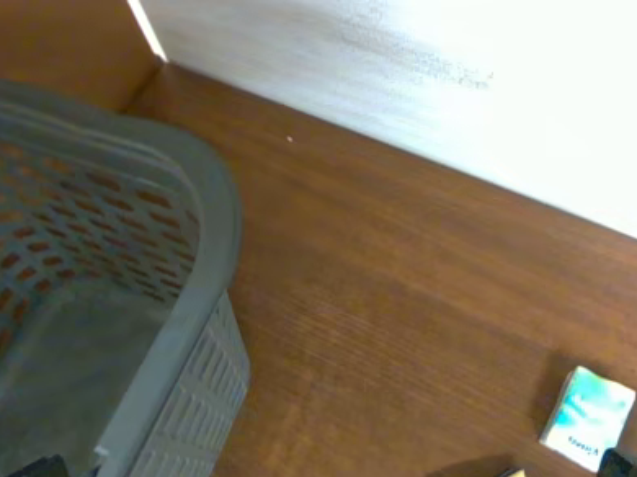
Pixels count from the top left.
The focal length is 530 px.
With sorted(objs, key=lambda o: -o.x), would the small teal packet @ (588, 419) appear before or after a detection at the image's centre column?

before

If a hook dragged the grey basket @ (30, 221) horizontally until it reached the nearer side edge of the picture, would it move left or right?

left

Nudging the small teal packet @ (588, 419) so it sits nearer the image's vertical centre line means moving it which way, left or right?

left

